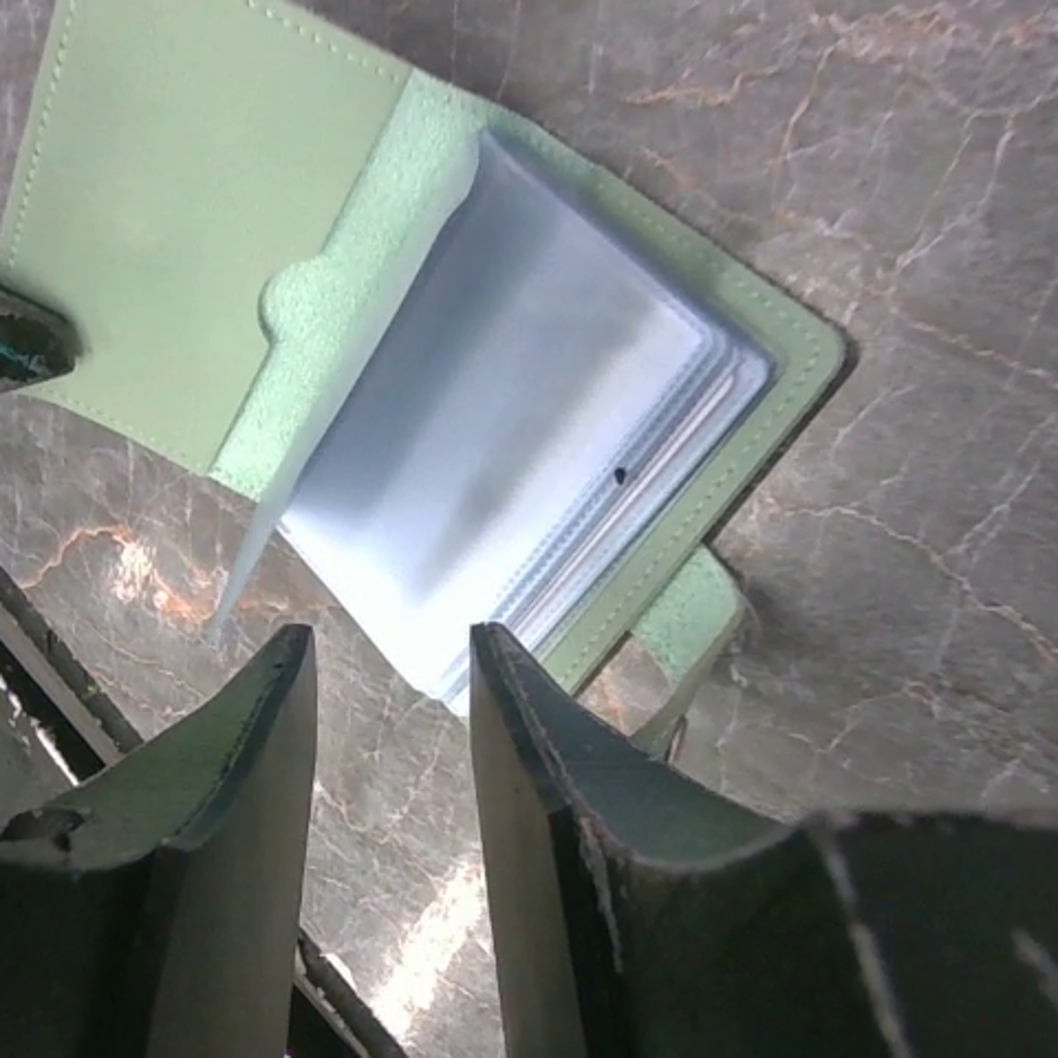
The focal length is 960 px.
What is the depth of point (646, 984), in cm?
5.4
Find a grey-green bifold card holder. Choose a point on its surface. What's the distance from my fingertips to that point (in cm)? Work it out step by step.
Where the fingertips would meet: at (393, 642), depth ≈ 14.9 cm
Grey-green bifold card holder: at (258, 175), depth ≈ 17.9 cm
Ahead = object depth − fingertip depth = 17.9 − 14.9 = 3.0 cm
Right of the fingertips ≈ -2.6 cm
Down from the fingertips ≈ -8.5 cm
Total distance = √(ahead² + right² + down²) = √(3.0² + (-2.6)² + (-8.5)²) = 9.4 cm
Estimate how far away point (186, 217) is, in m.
0.18
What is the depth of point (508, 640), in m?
0.13
